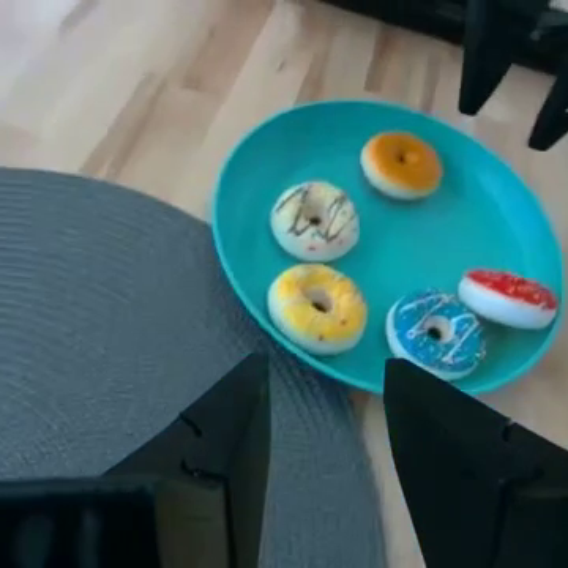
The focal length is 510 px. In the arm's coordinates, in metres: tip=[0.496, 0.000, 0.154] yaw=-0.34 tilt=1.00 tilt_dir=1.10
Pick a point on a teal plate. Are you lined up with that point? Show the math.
Teal plate: at (497, 207)
Spot straight below the gripper: (252, 520)
Error right in the image ≈ 0.143 m
Error up in the image ≈ 0.182 m
Image right, in the arm's axes = (cos(yaw), sin(yaw)) = (cos(-0.34), sin(-0.34)) = (0.943, -0.333)
Image up, in the arm's axes = (-sin(yaw), cos(yaw)) = (0.333, 0.943)
Move = error right · image right + error up · image up = 0.143 · (0.943, -0.333) + 0.182 · (0.333, 0.943) = (0.195, 0.124) m
Goal = tip + move = (0.496, 0.000) + (0.195, 0.124) = (0.691, 0.124) m
Length of the move = √(0.195² + 0.124²) = 0.231 m
Lined up (within 0.02 m)? 0.231 ≥ 0.02, so no
